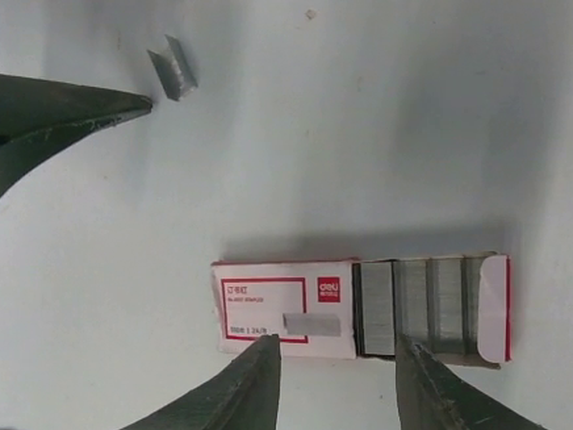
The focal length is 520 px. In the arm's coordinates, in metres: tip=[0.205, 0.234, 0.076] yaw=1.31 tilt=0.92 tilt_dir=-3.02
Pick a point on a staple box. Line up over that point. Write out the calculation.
Staple box: at (362, 309)
Spot straight below the gripper: (396, 328)
Offset right in the picture ≈ -0.014 m
Offset up in the picture ≈ 0.008 m
Picture right, in the arm's axes = (cos(yaw), sin(yaw)) = (cos(1.31), sin(1.31)) = (0.258, 0.966)
Picture up, in the arm's axes = (-sin(yaw), cos(yaw)) = (-0.966, 0.258)
Move = offset right · picture right + offset up · picture up = -0.014 · (0.258, 0.966) + 0.008 · (-0.966, 0.258) = (-0.011, -0.011) m
Target = tip + move = (0.205, 0.234) + (-0.011, -0.011) = (0.194, 0.223) m
Length of the move = √((-0.011)² + (-0.011)²) = 0.016 m
Lined up before moving (within 0.02 m)? 0.016 < 0.02, so yes
